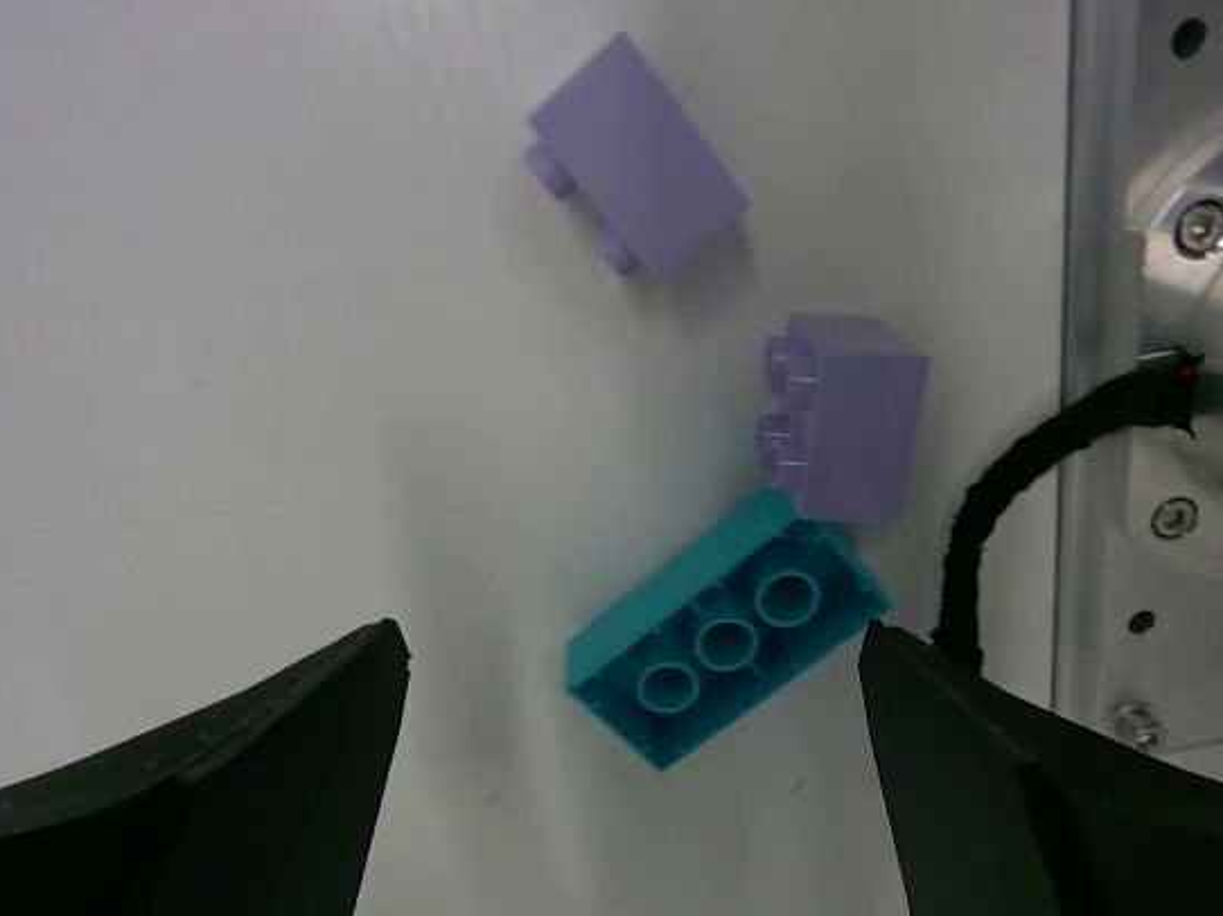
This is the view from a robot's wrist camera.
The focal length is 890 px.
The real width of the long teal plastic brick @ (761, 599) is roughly 0.035 m.
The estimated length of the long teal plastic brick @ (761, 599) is 0.064 m.
